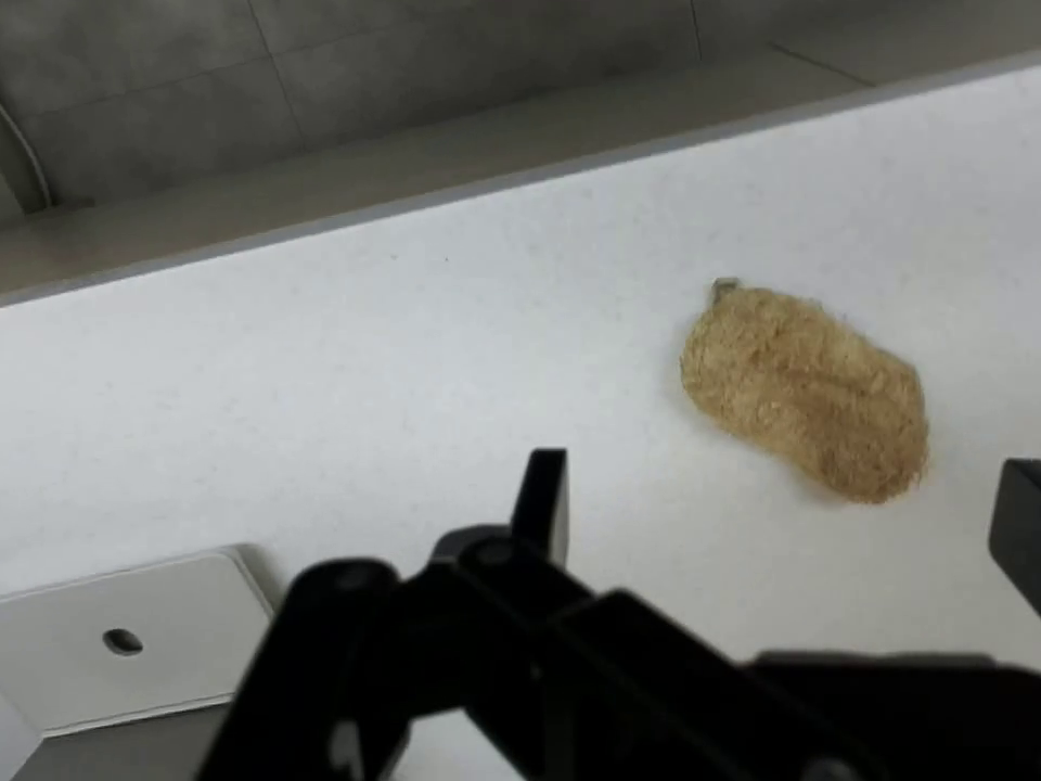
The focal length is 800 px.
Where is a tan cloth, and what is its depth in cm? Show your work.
Pixel: (807, 395)
Edges: (694, 322), (928, 458)
Apparent size = sqrt((928 - 694)**2 + (458 - 322)**2) = 271 px
Real size ~ 13.0 cm
Depth = focal length * real size / apparent size = 800 * 13.0 / 271 = 38.4 cm
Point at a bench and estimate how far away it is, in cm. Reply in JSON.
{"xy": [372, 379], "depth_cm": 39.0}
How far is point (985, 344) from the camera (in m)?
0.369
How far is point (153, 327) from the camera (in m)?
0.381
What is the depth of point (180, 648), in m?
0.444
